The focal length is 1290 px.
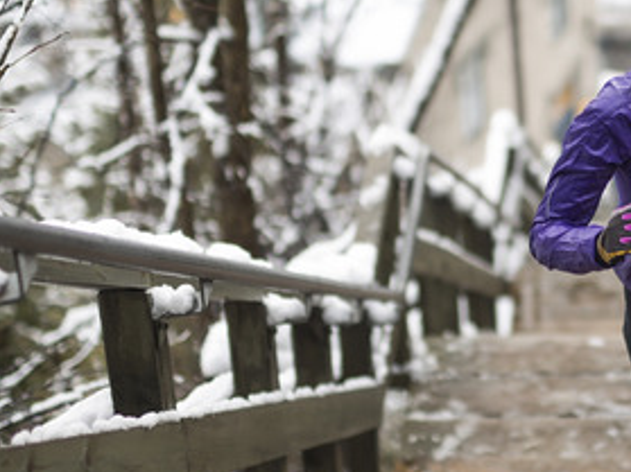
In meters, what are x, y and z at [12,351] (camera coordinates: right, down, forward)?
(-1.57, 0.61, 7.20)

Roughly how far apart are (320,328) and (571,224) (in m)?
1.68

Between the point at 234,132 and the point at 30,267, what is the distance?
15.5 ft

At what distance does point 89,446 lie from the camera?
268 centimetres

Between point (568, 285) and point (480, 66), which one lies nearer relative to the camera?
point (568, 285)

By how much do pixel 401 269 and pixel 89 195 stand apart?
4654 mm

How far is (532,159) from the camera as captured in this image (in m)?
14.0

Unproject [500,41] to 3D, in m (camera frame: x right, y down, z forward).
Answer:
(4.04, -4.27, 28.15)

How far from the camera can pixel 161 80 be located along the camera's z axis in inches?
317

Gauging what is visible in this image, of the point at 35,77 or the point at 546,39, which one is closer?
the point at 35,77

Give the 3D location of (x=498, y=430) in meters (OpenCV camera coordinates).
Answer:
(0.87, 0.93, 6.12)

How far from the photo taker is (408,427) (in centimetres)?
619

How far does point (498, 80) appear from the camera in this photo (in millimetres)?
28467

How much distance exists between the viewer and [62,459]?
8.43 feet

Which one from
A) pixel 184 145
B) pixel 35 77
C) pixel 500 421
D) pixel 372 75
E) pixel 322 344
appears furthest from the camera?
pixel 372 75

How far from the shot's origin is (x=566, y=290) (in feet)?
42.5

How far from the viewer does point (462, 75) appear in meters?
28.4

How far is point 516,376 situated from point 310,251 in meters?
1.69

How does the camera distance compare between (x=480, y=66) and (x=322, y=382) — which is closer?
(x=322, y=382)

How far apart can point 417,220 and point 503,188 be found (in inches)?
187

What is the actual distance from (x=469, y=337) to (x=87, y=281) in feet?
17.2

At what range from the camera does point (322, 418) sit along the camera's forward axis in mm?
4424

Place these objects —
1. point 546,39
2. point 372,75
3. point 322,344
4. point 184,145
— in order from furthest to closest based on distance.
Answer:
point 546,39 > point 372,75 > point 184,145 > point 322,344
